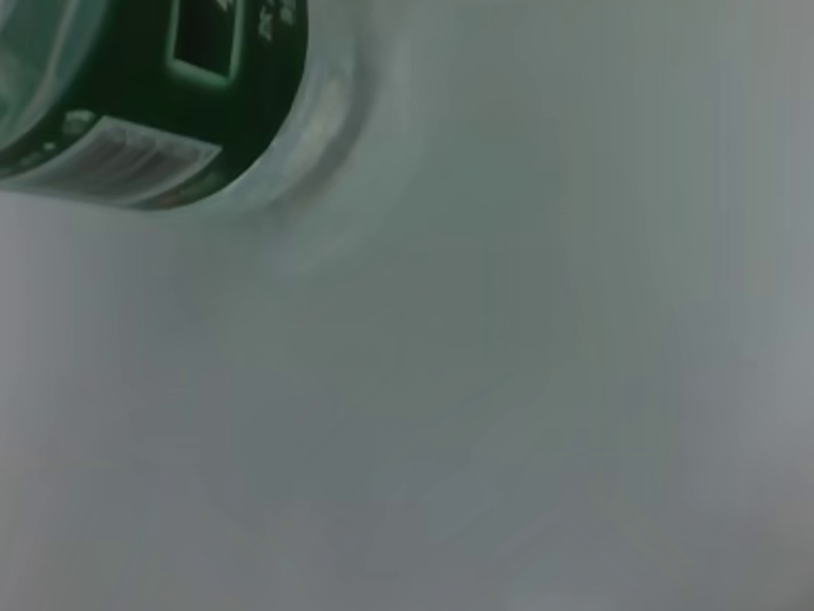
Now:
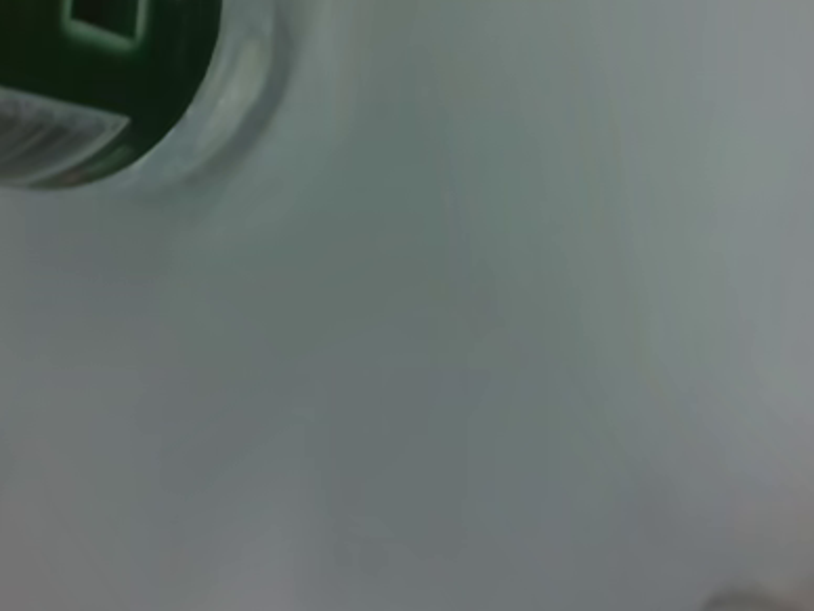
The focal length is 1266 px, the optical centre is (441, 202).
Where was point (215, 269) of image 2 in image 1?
[294, 289]
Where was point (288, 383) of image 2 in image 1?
[357, 396]
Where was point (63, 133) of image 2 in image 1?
[163, 159]
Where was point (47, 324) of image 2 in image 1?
[141, 334]
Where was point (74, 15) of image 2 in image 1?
[176, 56]
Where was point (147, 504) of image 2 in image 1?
[225, 504]
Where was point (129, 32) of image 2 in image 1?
[223, 71]
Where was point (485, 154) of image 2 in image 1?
[545, 189]
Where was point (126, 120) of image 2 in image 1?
[219, 149]
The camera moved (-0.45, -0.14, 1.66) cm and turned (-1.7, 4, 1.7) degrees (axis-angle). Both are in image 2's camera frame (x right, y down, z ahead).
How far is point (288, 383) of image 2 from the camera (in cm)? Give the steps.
Same point in image 1: (357, 396)
Lens distortion: small
Corrected for the turn = (357, 396) rotated by (1.7, -4, -1.7) degrees = (273, 363)
Disparity in y = 363 - 383 = -20 px
Pixels from centre = 363 - 202 = 161 px
Depth = (focal length * move down - pixels from centre * move ahead) / disparity = (1266 * (-0.14) - 161 * 1.66) / (-20) = (-177.24 - 267.26) / (-20) = -444.5 / (-20) = 22.2 cm
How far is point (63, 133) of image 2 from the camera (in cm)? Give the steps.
Same point in image 1: (163, 159)
Lens distortion: small
Corrected for the turn = (163, 159) rotated by (1.7, -4, -1.7) degrees = (67, 130)
Disparity in x = 67 - 63 = 4 px, too small to triangulate
Depth by eye ~ 16.8 cm
